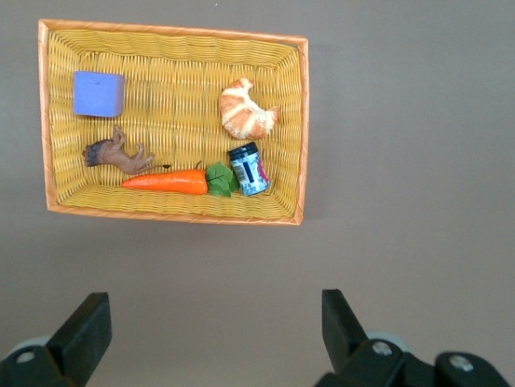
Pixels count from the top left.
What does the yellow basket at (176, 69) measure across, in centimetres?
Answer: 39.4 centimetres.
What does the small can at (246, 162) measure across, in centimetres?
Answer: 4.4 centimetres.
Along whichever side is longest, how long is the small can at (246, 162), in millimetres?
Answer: 78 millimetres.
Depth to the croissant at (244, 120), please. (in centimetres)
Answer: 55.7 centimetres.
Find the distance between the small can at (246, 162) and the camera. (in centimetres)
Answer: 56.5 centimetres.
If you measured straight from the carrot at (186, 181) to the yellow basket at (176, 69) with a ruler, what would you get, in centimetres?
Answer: 18.2 centimetres.
